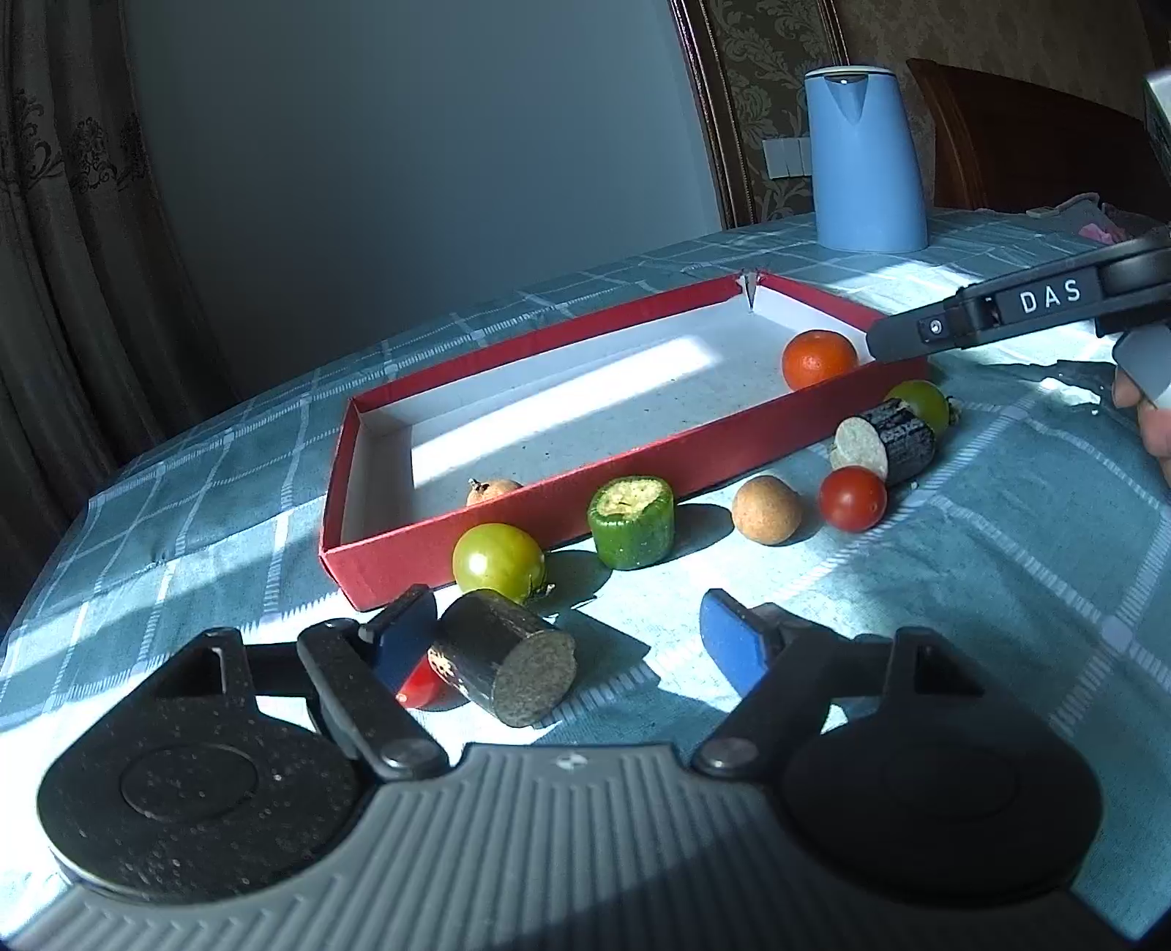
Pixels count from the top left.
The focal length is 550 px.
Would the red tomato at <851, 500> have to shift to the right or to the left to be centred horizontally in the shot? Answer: Left
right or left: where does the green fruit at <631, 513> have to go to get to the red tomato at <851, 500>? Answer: Right
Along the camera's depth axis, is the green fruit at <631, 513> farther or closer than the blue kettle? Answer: Closer
